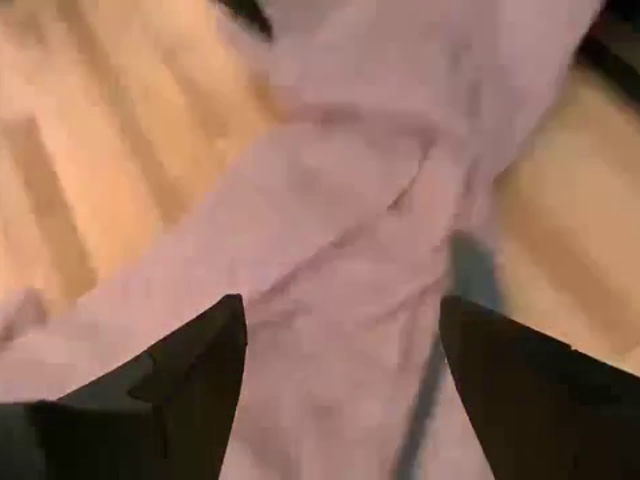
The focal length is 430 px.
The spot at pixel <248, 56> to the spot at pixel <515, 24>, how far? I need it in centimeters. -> approx. 20.4 centimeters
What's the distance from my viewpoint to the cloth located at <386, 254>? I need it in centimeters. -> approx. 26.9 centimeters
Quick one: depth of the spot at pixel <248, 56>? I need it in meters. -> approx. 0.362 meters
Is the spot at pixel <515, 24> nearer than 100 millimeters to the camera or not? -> no
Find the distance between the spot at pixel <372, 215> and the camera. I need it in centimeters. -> approx. 27.5 centimeters
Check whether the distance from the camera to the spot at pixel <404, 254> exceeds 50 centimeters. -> no
